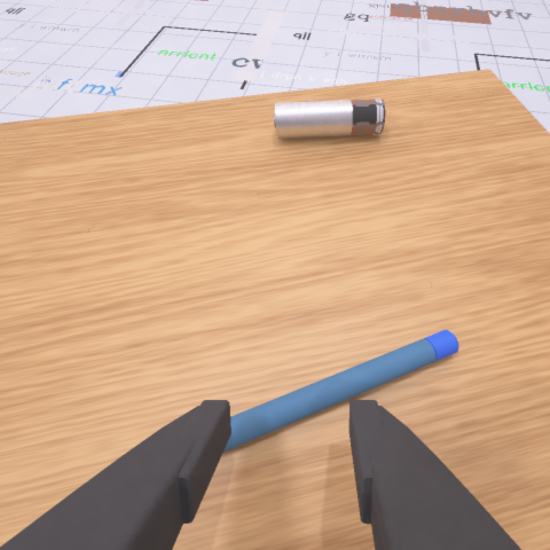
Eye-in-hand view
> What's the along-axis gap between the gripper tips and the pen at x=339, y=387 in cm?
Approximately 2.6 cm.
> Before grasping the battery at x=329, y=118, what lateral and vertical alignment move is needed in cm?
Roughly 1.4 cm to the right and 12.5 cm up.
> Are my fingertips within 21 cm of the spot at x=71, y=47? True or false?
False.
